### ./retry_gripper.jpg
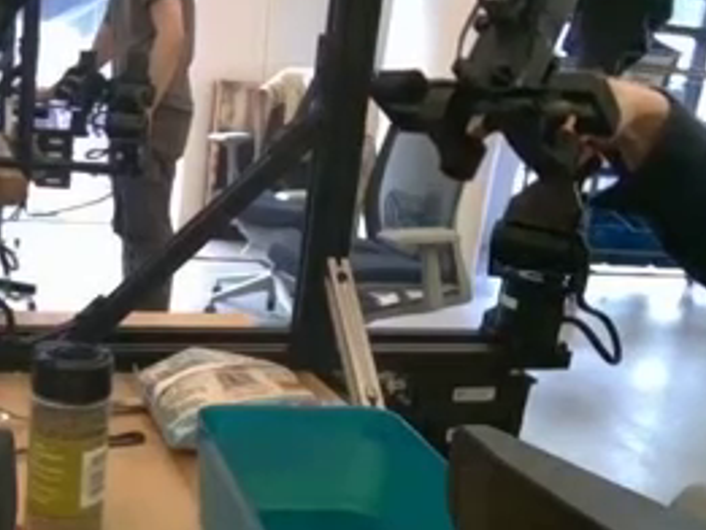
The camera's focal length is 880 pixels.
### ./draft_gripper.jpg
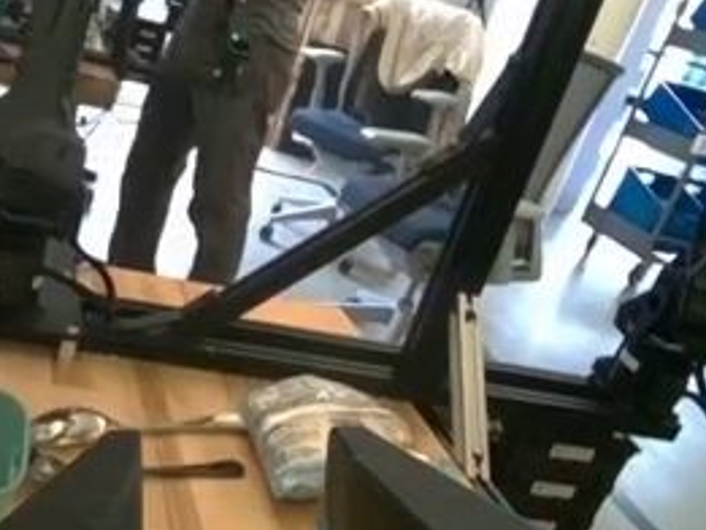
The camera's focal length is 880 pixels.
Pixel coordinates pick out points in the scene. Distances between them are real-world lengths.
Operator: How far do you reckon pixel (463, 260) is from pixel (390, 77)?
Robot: 297.7 cm.
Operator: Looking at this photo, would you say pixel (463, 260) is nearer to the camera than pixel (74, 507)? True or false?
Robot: False.
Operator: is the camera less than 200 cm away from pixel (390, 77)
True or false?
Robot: False.
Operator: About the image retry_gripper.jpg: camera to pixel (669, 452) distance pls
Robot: 290.4 cm.
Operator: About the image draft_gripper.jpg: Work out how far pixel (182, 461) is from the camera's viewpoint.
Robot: 57.6 cm.
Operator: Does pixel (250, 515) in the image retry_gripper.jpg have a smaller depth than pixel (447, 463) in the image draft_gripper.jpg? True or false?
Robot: True.
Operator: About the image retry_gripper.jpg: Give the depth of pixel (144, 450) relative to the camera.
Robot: 58.9 cm.
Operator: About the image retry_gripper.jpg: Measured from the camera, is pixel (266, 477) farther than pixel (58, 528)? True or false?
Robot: True.
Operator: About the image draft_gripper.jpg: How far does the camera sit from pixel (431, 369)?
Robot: 77.6 cm.
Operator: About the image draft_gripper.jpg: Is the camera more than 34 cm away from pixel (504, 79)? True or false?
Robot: True.
